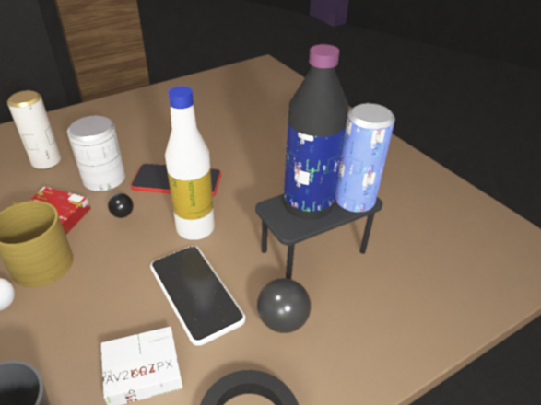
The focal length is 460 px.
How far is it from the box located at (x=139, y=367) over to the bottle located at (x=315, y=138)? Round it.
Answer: 32 cm.
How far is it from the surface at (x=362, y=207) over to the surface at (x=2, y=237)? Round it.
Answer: 49 cm.
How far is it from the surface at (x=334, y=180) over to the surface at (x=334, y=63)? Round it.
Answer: 15 cm.
